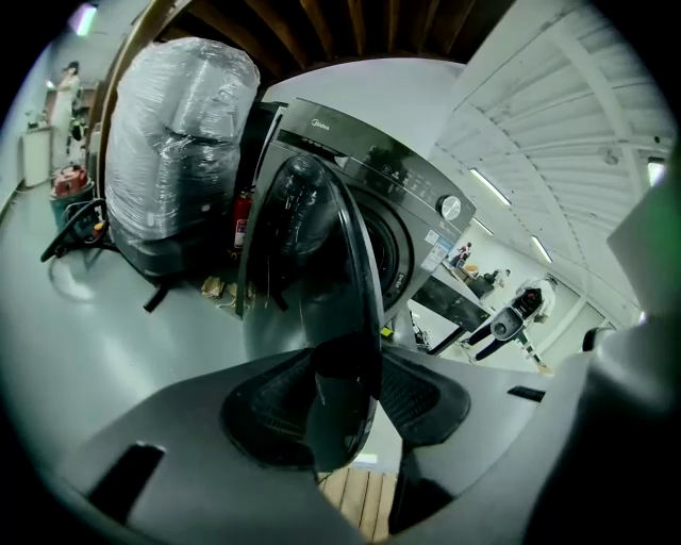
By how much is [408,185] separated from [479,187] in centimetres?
486.5

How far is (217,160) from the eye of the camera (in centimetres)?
53.7

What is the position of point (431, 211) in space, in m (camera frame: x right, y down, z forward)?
(0.233, -0.157, 0.375)

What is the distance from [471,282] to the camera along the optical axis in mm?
3257

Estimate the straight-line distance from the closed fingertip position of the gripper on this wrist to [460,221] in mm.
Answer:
474

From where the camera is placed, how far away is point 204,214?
2.072 feet

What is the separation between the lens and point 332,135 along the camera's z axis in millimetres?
305

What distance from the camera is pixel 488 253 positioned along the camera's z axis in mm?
4027

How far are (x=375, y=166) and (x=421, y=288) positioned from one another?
53.4 cm

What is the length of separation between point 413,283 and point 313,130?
20.04 inches

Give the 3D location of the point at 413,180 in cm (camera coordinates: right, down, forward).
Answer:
(17.2, -22.1, 34.1)

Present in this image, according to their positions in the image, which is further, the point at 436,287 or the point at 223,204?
the point at 223,204

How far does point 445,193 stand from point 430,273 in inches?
9.48

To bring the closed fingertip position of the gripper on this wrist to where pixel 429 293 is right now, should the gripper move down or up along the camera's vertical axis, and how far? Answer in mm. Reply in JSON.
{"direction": "down", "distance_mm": 44}

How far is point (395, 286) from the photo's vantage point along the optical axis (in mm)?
504

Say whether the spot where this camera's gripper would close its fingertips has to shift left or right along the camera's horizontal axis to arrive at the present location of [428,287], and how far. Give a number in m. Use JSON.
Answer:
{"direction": "right", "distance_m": 0.368}

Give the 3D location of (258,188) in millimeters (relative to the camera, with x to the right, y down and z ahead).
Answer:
(-227, -223, 378)

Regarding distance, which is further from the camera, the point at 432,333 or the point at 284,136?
the point at 432,333

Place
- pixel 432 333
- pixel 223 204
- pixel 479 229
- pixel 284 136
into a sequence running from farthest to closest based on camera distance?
pixel 479 229 > pixel 432 333 > pixel 223 204 > pixel 284 136

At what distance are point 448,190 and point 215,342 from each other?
95.3cm

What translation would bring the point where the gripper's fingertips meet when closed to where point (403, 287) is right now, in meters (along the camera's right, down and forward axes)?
(0.192, 0.001, 0.391)

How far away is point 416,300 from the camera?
0.686 m

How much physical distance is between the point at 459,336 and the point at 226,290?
1.299m

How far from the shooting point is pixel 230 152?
59.7 centimetres

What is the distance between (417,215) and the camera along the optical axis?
382mm

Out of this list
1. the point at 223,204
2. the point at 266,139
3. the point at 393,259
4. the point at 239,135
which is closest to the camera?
the point at 393,259

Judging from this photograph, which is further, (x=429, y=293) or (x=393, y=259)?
(x=429, y=293)
